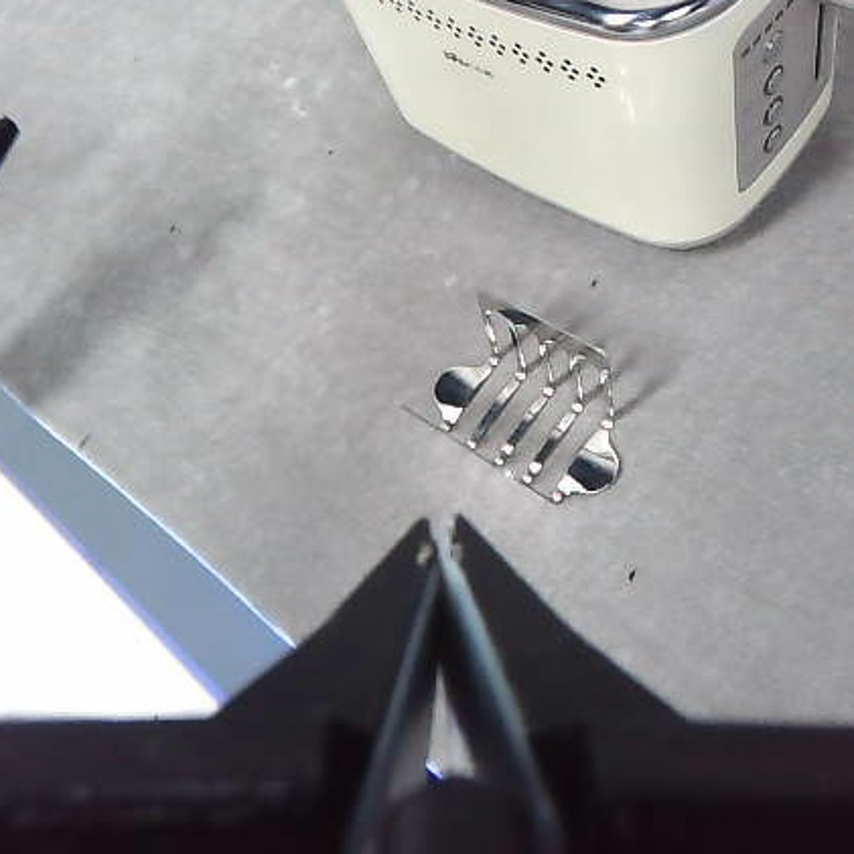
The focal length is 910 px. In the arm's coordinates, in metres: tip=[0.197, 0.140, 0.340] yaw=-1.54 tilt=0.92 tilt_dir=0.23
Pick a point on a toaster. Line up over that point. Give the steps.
Toaster: at (639, 82)
Spot straight below the gripper: (622, 797)
Gap right in the picture ≈ 0.041 m
Gap up in the picture ≈ 0.252 m
Picture right, in the arm's axes = (cos(yaw), sin(yaw)) = (cos(-1.54), sin(-1.54)) = (0.031, -1.000)
Picture up, in the arm's axes = (-sin(yaw), cos(yaw)) = (1.000, 0.031)
Move = gap right × picture right + gap up × picture up = 0.041 × (0.031, -1.000) + 0.252 × (1.000, 0.031) = (0.253, -0.033) m
New position = tip + move = (0.197, 0.140) + (0.253, -0.033) = (0.450, 0.107) m
Distance to move = √(0.253² + (-0.033)²) = 0.255 m
Lined up to begin with (within 0.02 m)? 0.255 ≥ 0.02, so no
